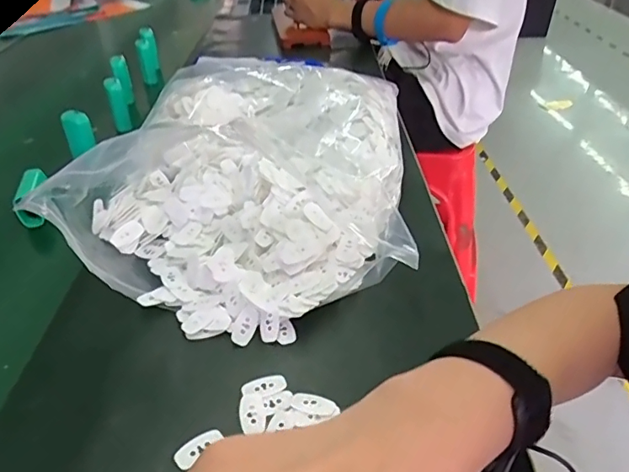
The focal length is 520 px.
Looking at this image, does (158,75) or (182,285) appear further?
(158,75)

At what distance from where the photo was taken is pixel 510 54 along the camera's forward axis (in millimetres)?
1081

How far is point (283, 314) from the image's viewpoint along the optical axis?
0.406 meters

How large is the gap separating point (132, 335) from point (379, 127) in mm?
337

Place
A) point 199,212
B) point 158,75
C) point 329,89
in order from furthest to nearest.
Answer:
point 158,75 → point 329,89 → point 199,212

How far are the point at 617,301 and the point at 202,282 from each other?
1.018 feet

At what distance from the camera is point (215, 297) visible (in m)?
0.427

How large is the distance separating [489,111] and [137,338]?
96.5 centimetres

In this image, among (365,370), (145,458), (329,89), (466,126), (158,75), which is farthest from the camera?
(466,126)

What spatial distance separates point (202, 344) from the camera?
0.400 meters

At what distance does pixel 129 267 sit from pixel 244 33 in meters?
1.093

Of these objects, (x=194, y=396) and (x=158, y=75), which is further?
(x=158, y=75)

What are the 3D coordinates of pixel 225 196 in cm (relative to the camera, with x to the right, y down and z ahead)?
(-8.6, -3.8, 50.5)

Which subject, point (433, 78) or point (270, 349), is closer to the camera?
point (270, 349)

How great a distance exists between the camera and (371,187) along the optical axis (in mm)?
487

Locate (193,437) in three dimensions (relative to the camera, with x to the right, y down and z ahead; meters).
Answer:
(-0.077, 0.129, 0.336)

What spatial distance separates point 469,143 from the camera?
1153mm

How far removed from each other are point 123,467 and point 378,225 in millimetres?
292

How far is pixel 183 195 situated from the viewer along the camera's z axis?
1.652 ft

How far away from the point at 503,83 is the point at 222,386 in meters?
0.989

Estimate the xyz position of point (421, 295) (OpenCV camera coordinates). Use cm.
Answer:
(9.4, 5.2, 45.3)

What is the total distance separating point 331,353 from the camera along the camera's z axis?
402 mm

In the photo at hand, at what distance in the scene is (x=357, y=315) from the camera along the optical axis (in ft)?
1.420
